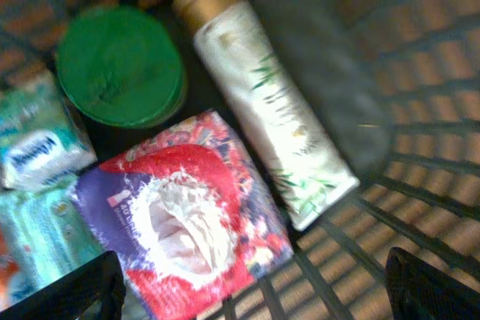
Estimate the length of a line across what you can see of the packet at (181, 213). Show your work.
Actual span ≈ 12.8 cm
Opposite edges: (141, 143), (228, 295)
Span in the image = √((228 − 141)² + (295 − 143)²) = 175 px
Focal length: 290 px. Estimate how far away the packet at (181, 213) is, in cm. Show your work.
Depth = focal length × actual span ÷ span in the image = 290 × 12.8 ÷ 175 = 21.2 cm
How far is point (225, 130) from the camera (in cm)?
20.8
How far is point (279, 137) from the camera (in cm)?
22.9
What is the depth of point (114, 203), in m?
0.198
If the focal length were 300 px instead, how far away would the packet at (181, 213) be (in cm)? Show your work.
Depth = focal length × actual span ÷ span in the image = 300 × 12.8 ÷ 175 = 21.9 cm
